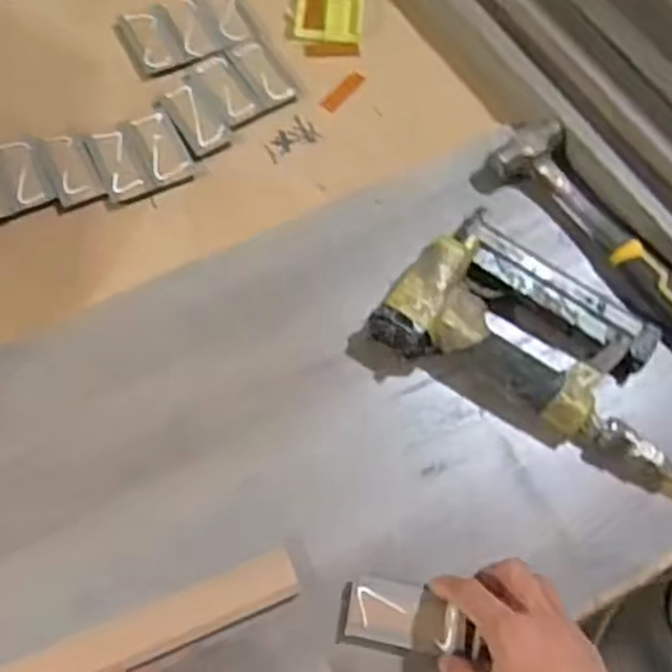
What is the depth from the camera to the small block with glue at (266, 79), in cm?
69.7
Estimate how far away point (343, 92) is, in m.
0.699
